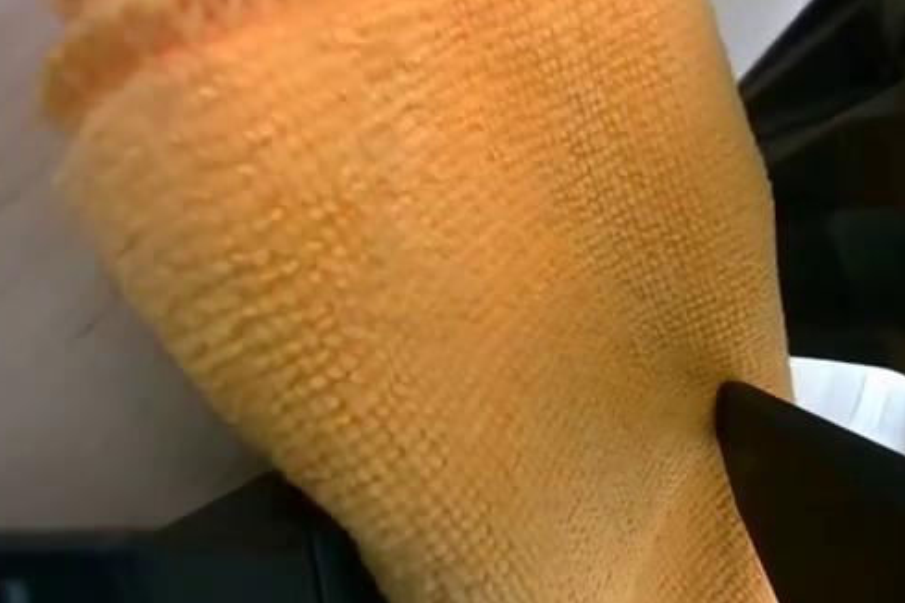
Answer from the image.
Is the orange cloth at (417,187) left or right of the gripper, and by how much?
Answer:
Left: 2.2 centimetres.
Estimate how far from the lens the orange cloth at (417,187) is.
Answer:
7.6 centimetres.
